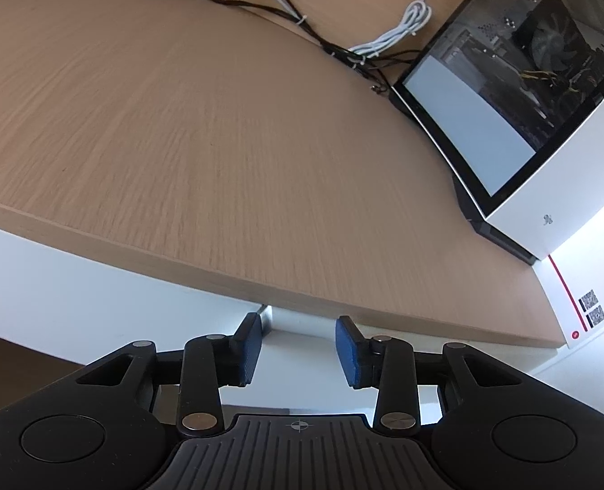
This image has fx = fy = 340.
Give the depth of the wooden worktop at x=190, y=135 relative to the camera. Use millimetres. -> It's roughly 166 mm from the lens.
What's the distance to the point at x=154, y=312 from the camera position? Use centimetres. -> I'd estimate 13.4 cm.
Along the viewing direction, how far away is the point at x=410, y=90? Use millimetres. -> Looks like 470 mm.
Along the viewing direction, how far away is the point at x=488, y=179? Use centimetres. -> It's roughly 32.5 cm from the lens.
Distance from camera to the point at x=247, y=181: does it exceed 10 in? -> Nope.
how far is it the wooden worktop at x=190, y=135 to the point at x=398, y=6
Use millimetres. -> roughly 566 mm
